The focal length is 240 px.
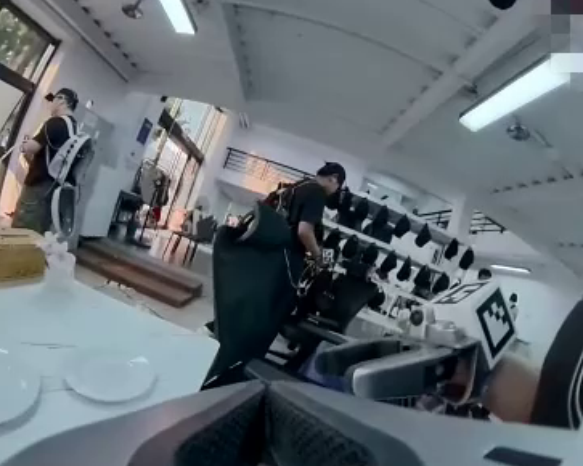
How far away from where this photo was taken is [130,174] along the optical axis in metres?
3.513

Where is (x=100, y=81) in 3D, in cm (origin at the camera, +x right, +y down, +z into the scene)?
(-246.7, -213.5, 242.3)

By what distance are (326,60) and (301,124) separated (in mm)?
962

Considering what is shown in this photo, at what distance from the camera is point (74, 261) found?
442 millimetres

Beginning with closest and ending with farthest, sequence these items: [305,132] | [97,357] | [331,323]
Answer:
1. [97,357]
2. [331,323]
3. [305,132]

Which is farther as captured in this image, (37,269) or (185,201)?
(185,201)

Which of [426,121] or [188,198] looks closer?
[426,121]

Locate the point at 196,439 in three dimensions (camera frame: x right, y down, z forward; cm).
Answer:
(-2.6, 6.0, 5.2)

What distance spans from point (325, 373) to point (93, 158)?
3607 millimetres

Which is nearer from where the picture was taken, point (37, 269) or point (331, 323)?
point (37, 269)

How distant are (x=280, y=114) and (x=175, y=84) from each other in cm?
158.7

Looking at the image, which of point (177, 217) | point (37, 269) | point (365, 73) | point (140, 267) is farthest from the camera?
point (177, 217)

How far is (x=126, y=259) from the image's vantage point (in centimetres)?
263.4

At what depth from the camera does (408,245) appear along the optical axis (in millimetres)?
2568

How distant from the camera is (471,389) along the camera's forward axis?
16.2 centimetres

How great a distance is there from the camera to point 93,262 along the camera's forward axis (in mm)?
2400

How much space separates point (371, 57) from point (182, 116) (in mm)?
3369

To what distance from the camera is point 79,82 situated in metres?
2.116

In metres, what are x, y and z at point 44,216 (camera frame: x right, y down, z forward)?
(-1.939, -0.192, 1.361)

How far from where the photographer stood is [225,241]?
752 mm

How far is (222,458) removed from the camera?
0.061m

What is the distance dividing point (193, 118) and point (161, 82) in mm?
987

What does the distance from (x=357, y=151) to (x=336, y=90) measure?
80.7 centimetres
